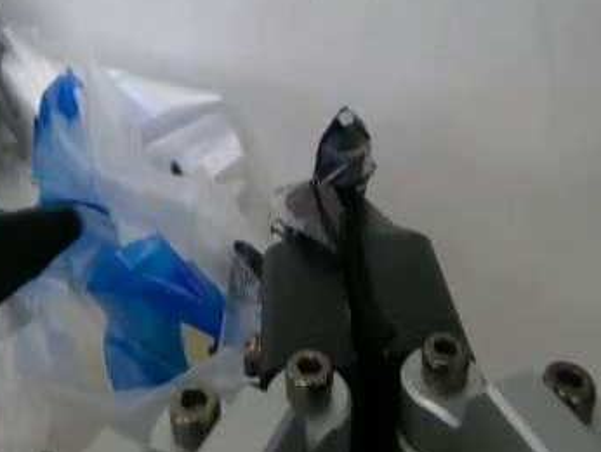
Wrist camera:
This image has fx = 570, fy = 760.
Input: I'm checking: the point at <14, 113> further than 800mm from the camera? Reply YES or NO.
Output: NO
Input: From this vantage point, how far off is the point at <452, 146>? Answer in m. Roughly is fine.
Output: 0.44m
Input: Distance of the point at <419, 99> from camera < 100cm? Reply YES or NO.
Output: YES
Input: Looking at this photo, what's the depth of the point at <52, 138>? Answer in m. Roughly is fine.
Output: 0.28m
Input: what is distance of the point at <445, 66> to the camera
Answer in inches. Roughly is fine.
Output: 17in
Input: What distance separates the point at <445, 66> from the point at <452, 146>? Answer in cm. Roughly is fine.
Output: 5cm
